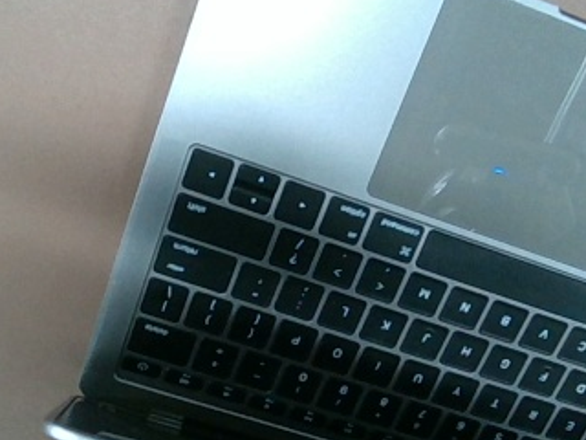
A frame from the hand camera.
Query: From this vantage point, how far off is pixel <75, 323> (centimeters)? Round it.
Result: Depth: 29 cm.
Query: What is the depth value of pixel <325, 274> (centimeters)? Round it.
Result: 29 cm, roughly.
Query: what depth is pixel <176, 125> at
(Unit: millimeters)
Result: Roughly 267 mm.
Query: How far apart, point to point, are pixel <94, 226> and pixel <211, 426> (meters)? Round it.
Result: About 0.10 m.
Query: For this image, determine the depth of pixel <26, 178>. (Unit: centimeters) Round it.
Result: It's about 27 cm away.
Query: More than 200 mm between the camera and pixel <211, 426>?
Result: yes
